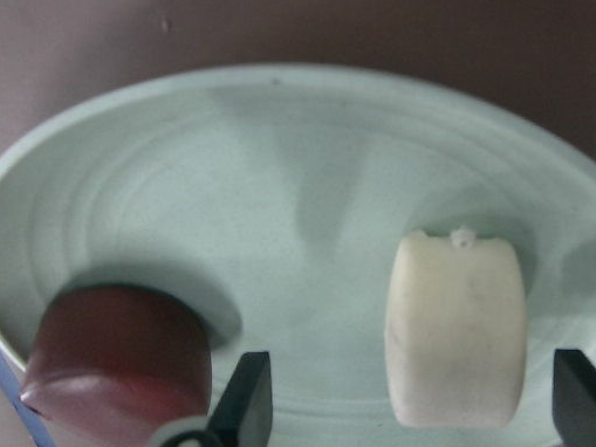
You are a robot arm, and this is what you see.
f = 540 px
For alignment with the cream bun at x=456, y=325, what lateral step should the arm take in meters?
=> right by 0.010
For alignment with the brown bun at x=120, y=360, what lateral step should the arm take in meters?
=> left by 0.083
On the wrist camera, does the arm need to shift up or down to be pointed dead at the cream bun at x=456, y=325?
=> up
